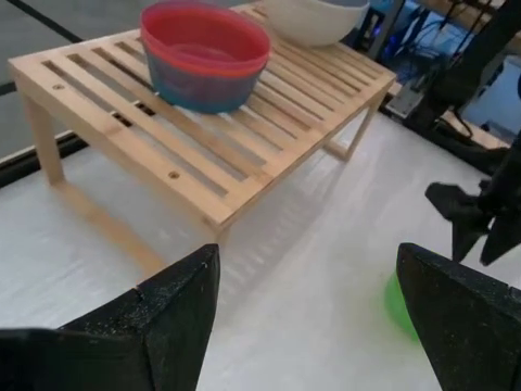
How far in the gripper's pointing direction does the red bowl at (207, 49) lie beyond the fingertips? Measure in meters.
0.297 m

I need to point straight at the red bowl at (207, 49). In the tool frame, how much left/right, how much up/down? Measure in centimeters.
8.4 cm to the left and 7.7 cm up

